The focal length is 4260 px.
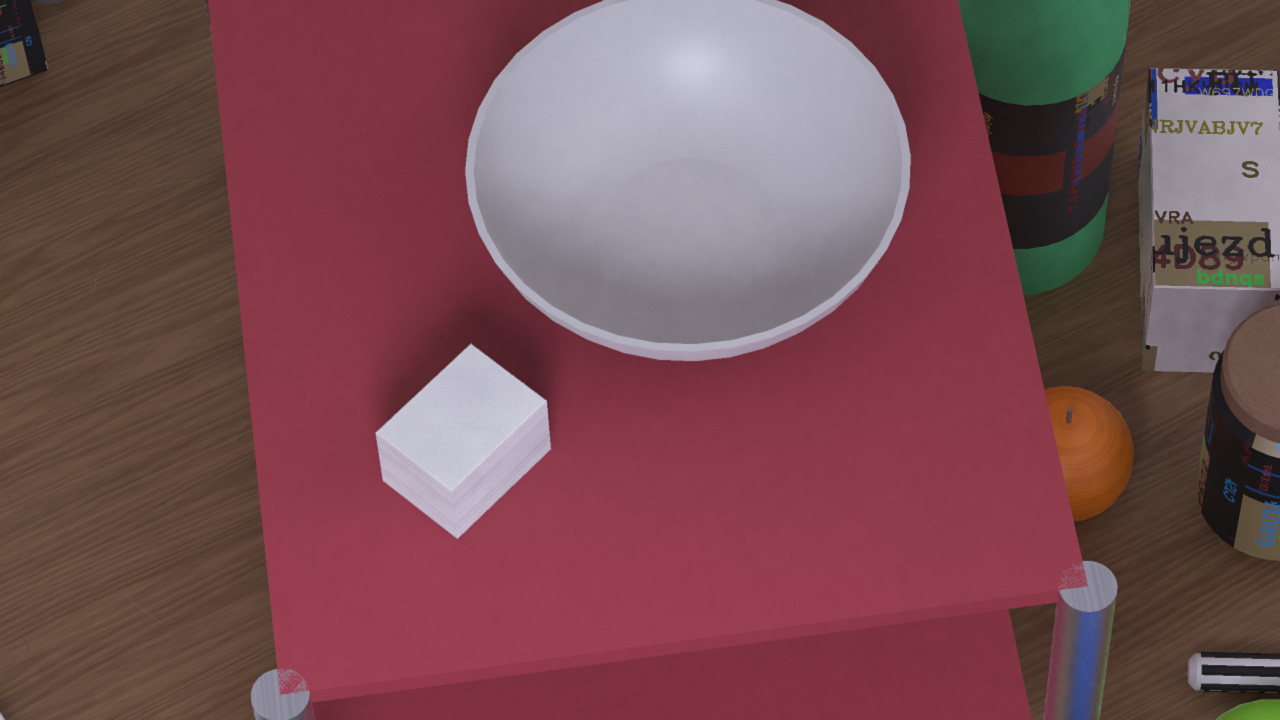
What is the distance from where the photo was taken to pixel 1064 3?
6.016ft

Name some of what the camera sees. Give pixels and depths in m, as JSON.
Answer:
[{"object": "box", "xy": [1206, 211], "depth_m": 1.961}, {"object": "block", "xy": [464, 440], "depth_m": 1.477}]

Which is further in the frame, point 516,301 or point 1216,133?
point 1216,133

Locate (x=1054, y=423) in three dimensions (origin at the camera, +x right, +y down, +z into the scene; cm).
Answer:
(18.7, 2.9, 192.1)

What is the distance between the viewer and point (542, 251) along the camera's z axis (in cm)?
154.3

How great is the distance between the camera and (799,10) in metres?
1.557

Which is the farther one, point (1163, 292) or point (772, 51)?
point (1163, 292)

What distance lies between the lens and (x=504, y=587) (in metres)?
1.484

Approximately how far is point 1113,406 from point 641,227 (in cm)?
44.7

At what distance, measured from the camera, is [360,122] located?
1.592 metres

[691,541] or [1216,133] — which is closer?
[691,541]

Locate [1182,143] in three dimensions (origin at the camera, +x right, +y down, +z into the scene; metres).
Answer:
(0.253, -0.101, 1.982)

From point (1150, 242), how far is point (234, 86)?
1.754 ft

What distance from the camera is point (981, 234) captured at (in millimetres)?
1558

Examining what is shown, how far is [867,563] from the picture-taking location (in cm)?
148.5

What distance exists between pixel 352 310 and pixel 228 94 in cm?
11.0

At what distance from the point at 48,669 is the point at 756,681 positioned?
400 mm

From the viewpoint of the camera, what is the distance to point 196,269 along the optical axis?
2.047m
